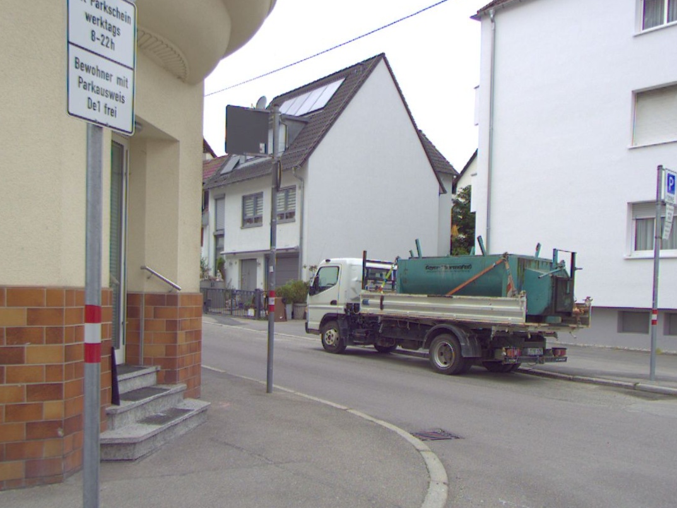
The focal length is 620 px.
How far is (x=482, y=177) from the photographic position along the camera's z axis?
2008 centimetres

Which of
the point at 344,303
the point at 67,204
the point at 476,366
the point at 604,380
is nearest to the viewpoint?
the point at 67,204

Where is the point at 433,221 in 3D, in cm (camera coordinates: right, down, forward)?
(456, -146, 3106)

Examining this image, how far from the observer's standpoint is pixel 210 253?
31.1 m

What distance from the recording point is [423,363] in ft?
40.9

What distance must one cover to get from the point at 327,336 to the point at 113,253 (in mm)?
9013

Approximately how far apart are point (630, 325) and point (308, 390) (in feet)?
38.4

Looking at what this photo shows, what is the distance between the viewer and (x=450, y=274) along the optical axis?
12.1 metres

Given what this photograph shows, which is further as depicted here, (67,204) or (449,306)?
(449,306)

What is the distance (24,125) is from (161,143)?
212 cm

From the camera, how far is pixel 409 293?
12.6 metres

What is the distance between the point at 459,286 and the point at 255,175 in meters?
17.9

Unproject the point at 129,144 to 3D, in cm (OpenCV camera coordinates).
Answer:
(-206, -103, 605)

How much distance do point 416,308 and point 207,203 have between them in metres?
21.1

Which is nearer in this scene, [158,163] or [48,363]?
[48,363]

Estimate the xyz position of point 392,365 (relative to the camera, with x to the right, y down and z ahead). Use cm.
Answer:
(99, 201, 1172)

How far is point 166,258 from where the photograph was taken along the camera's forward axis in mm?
6084

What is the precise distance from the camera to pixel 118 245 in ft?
19.1

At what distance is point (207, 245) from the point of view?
31410mm

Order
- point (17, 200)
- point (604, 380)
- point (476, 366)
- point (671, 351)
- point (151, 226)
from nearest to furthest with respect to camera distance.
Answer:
point (17, 200) < point (151, 226) < point (604, 380) < point (476, 366) < point (671, 351)

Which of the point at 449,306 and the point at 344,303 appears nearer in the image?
the point at 449,306

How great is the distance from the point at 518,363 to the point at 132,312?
9183mm

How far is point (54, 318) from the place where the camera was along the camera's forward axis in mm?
4033
